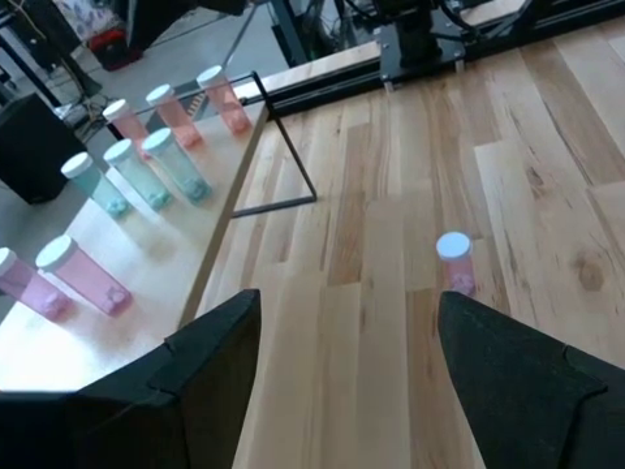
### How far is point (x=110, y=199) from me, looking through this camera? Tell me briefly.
The camera is separated from point (x=110, y=199) by 15.7 in.

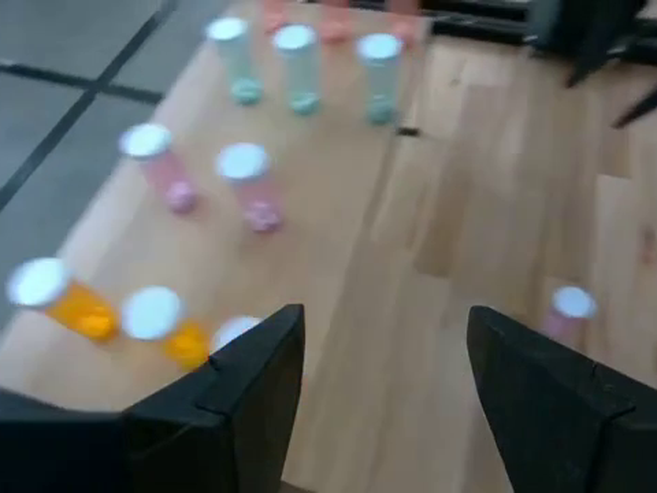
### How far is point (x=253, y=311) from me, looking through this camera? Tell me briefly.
The camera is separated from point (x=253, y=311) by 10.9 in.

